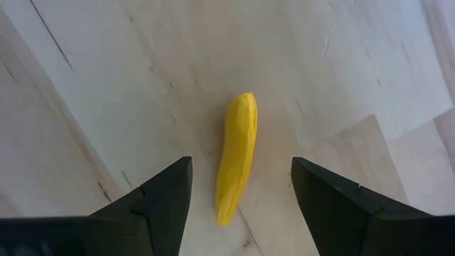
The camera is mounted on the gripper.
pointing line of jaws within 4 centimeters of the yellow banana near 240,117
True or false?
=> True
